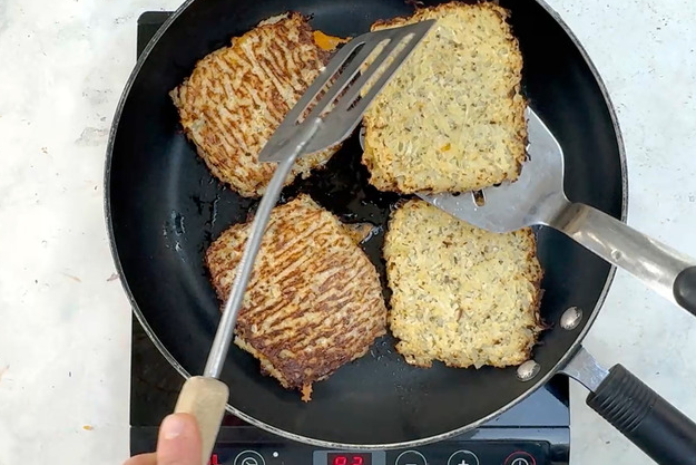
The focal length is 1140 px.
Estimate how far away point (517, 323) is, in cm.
68.1
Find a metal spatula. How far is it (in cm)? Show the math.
Pixel: (285, 147)
Opposite edges: (185, 412), (372, 34)
Size in pixels = sqrt((372 - 185)^2 + (412 - 34)^2) = 422 px
True size ≈ 22.4 cm
Depth = focal length * true size / size in pixels = 1140 * 22.4 / 422 = 60.5 cm
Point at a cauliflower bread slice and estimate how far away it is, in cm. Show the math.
Pixel: (302, 294)
Opposite edges: (273, 210), (333, 370)
Size in pixels = sqrt((333 - 273)^2 + (370 - 210)^2) = 171 px
True size ≈ 10.2 cm
Depth = focal length * true size / size in pixels = 1140 * 10.2 / 171 = 68.0 cm
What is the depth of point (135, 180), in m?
0.68
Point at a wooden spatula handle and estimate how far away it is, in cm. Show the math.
Pixel: (204, 407)
Opposite edges: (201, 377), (207, 459)
Size in pixels = sqrt((207 - 201)^2 + (459 - 377)^2) = 82 px
True size ≈ 3.7 cm
Depth = focal length * true size / size in pixels = 1140 * 3.7 / 82 = 51.4 cm
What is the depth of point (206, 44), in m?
0.69
